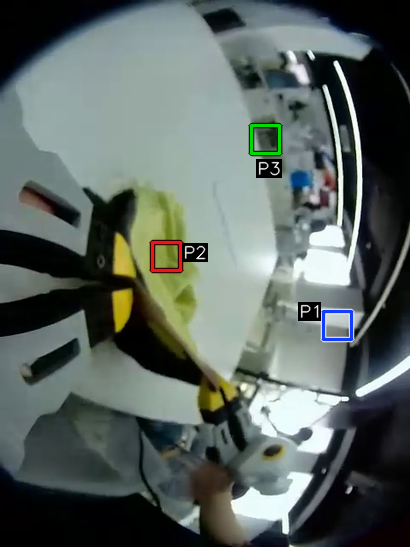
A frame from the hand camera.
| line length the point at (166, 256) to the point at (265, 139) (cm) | 474.2 |
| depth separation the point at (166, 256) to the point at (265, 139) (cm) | 299.4 |
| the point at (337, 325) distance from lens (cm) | 385.1 |
